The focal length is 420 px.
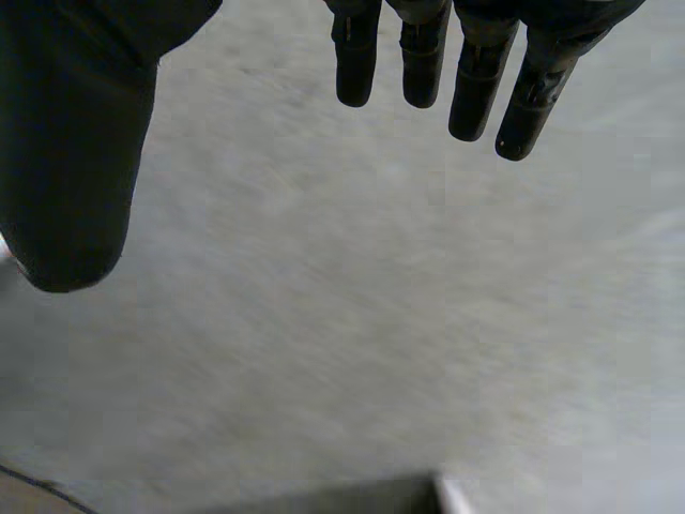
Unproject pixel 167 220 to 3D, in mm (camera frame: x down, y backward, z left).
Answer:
(-50, -623, 253)

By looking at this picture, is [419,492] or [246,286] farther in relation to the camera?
[419,492]

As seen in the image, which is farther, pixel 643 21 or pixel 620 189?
pixel 620 189

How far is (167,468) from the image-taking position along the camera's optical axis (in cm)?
92.4

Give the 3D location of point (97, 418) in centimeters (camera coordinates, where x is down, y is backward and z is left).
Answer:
(32.8, -83.2, 47.9)

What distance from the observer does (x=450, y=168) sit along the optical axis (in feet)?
2.024

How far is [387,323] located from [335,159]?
12.61 inches

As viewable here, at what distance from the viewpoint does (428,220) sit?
659 mm

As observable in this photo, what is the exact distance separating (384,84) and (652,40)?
347 millimetres

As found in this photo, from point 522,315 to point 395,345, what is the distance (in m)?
0.238

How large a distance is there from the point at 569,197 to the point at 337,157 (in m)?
0.367

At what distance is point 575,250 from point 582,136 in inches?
7.79

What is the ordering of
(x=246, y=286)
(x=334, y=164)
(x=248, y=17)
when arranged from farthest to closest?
(x=246, y=286) > (x=334, y=164) > (x=248, y=17)

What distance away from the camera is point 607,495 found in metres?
1.137

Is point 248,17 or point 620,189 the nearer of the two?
point 248,17

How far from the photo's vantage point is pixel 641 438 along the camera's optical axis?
1.001 m

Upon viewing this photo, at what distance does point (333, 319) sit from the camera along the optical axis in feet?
2.441

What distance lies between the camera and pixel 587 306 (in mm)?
767

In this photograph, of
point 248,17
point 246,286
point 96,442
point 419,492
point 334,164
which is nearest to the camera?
point 248,17

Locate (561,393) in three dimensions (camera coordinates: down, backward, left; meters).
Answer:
(0.297, -0.886, -0.472)

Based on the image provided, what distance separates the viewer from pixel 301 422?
2.879ft

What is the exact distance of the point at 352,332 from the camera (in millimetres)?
764

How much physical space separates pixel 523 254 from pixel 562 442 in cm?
57.1
